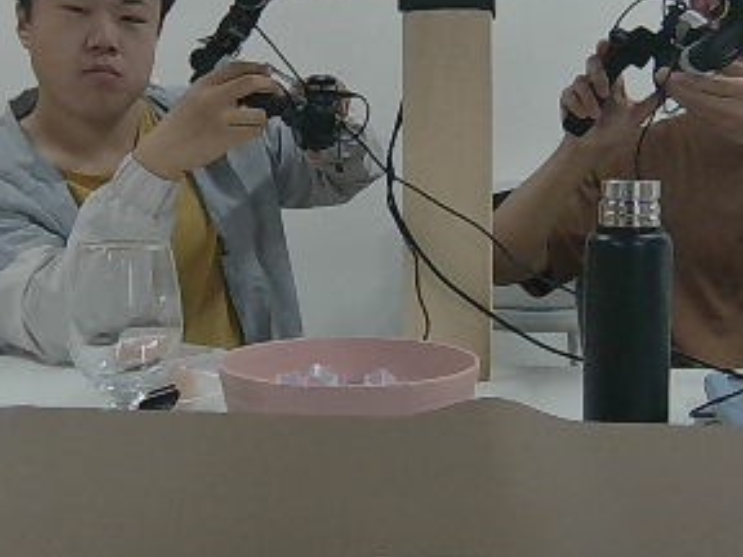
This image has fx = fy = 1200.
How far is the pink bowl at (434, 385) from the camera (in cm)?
84.7
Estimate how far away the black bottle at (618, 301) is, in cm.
95.5
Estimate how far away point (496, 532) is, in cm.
49.3
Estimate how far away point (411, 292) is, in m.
1.28
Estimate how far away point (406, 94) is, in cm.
126.5
